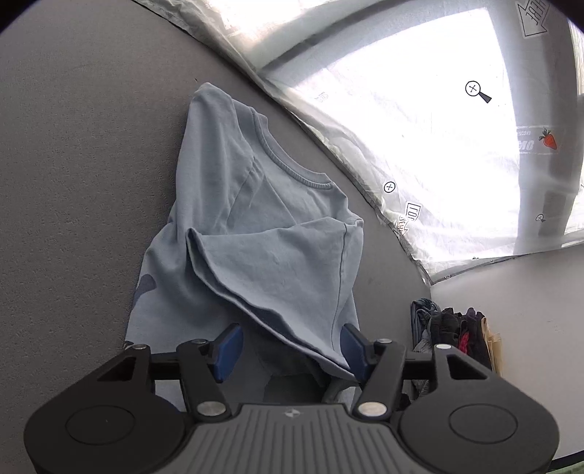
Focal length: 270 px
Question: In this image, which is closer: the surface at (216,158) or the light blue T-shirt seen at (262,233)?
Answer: surface at (216,158)

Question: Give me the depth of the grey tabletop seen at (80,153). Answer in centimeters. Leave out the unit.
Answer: 13.9

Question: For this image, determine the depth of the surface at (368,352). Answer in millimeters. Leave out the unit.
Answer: 101

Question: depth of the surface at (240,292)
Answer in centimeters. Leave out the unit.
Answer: 20.2

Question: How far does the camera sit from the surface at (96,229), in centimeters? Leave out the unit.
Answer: 14.6

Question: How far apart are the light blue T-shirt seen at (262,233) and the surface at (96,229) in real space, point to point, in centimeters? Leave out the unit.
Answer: 14.5

